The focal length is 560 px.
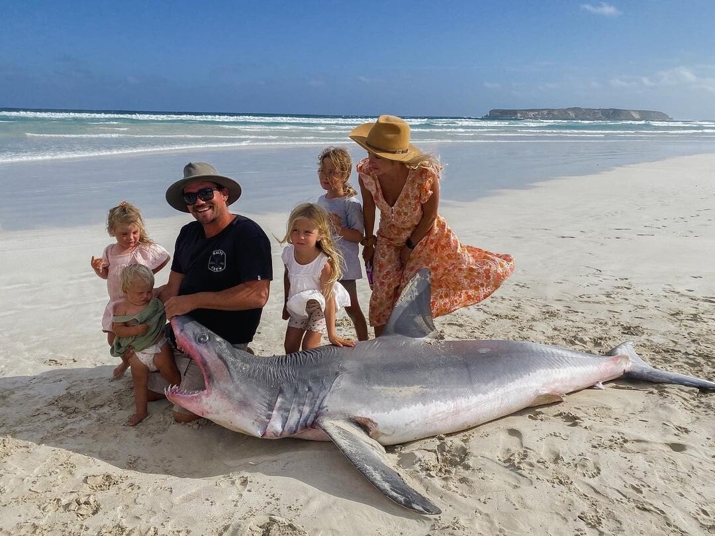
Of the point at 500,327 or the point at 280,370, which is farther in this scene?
the point at 500,327

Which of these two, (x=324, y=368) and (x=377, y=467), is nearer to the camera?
(x=377, y=467)

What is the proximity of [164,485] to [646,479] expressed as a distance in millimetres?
2759

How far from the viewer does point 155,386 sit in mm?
4480

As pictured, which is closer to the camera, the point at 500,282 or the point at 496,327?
the point at 500,282

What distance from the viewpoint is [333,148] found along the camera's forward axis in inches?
191

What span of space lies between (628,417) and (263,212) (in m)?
7.32

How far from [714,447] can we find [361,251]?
17.3 ft

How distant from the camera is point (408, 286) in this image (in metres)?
4.29

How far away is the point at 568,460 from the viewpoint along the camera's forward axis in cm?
341

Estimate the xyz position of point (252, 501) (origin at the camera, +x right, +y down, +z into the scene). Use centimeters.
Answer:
(-57, 126, 303)

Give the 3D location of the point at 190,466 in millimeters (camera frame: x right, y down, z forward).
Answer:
(-1072, 1281, 3625)

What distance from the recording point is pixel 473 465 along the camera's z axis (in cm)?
338

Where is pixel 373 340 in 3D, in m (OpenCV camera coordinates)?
(0.11, 0.53, 4.13)

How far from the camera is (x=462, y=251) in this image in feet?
15.8

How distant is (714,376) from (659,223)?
235 inches

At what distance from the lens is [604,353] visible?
5.07 m

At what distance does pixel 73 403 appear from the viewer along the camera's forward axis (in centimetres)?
439

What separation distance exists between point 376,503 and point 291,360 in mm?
1199

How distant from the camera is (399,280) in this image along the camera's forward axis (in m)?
4.97

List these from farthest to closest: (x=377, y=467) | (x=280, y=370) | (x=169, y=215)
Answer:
(x=169, y=215)
(x=280, y=370)
(x=377, y=467)

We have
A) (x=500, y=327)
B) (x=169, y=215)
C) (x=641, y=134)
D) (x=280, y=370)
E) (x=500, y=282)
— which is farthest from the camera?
(x=641, y=134)

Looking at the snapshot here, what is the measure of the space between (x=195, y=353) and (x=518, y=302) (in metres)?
4.00
